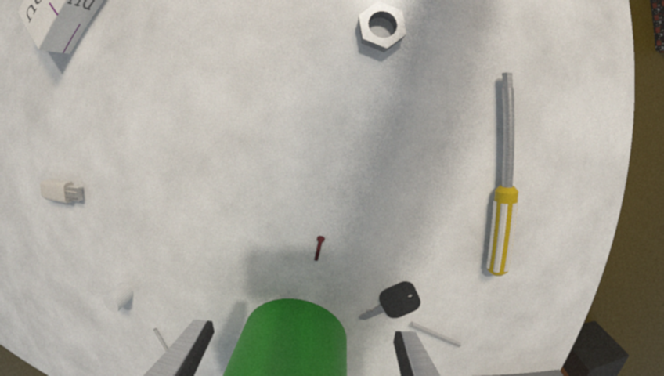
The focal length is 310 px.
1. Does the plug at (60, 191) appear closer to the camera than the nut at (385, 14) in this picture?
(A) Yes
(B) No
B
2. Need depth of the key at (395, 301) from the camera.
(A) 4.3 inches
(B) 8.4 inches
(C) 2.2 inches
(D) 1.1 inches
B
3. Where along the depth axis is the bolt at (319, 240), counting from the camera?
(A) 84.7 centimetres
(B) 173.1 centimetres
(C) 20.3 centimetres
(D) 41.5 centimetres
C
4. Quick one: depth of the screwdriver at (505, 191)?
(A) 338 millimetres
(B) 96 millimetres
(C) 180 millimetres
C
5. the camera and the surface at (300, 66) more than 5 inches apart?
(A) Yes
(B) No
A
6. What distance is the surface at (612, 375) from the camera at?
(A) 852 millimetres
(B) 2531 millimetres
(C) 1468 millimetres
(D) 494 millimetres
A
